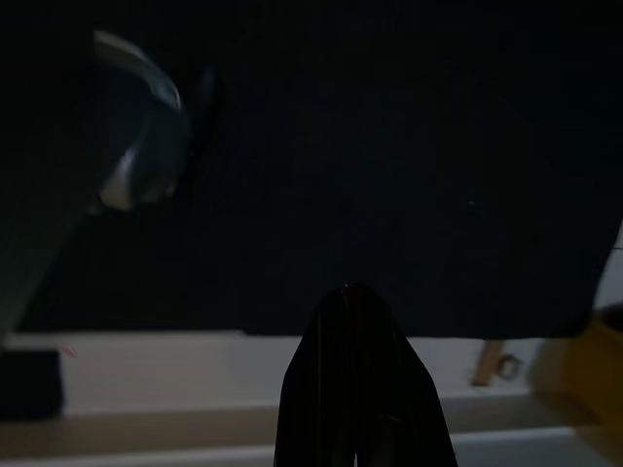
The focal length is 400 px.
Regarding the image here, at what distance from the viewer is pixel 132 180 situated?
20.9cm

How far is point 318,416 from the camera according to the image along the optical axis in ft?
0.225

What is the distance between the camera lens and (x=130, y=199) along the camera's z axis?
221mm

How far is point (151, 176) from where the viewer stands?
224mm
